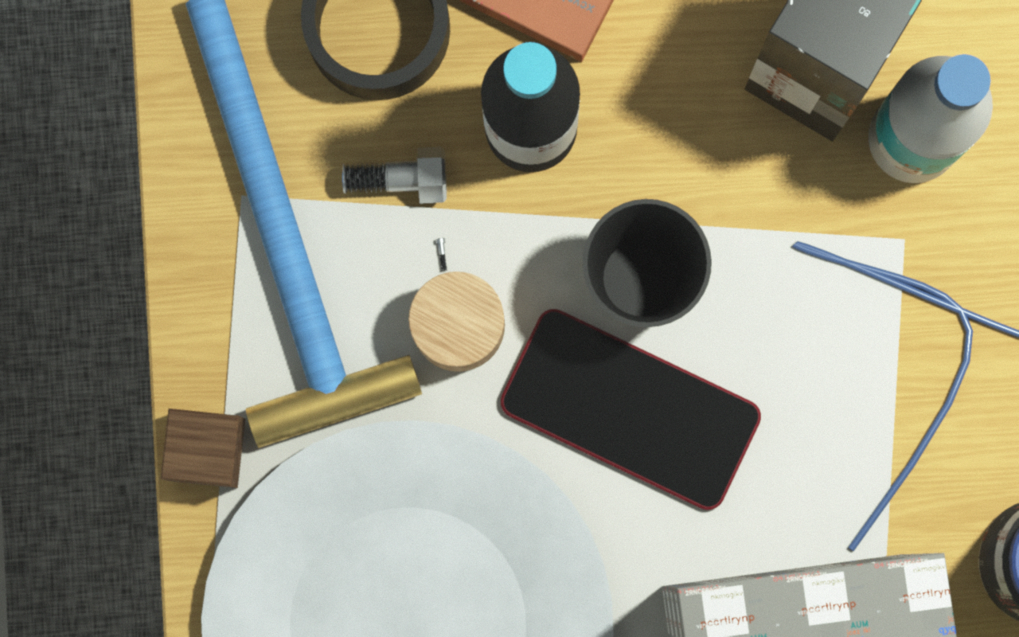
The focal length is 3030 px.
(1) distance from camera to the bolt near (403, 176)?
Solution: 1.94 m
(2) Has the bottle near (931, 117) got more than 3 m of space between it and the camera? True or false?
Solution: False
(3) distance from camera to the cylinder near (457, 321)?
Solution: 1.91 m
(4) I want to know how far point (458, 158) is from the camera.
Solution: 1.97 m
